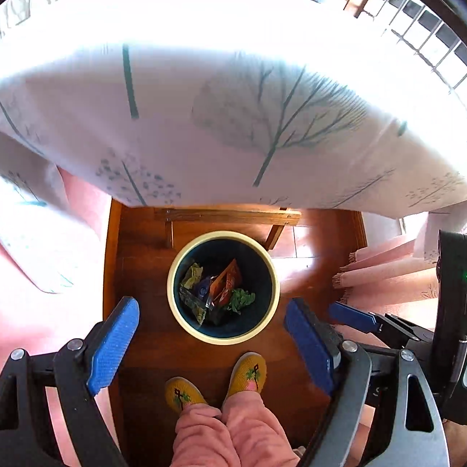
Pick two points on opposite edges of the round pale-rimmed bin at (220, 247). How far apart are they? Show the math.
Actual size ~ 23.5 cm
Opposite edges: (204, 234), (240, 342)
Size in pixels = sqrt((240 - 204)**2 + (342 - 234)**2) = 114 px
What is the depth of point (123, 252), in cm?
66.3
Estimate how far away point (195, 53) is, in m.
0.07
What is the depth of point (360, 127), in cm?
9.9
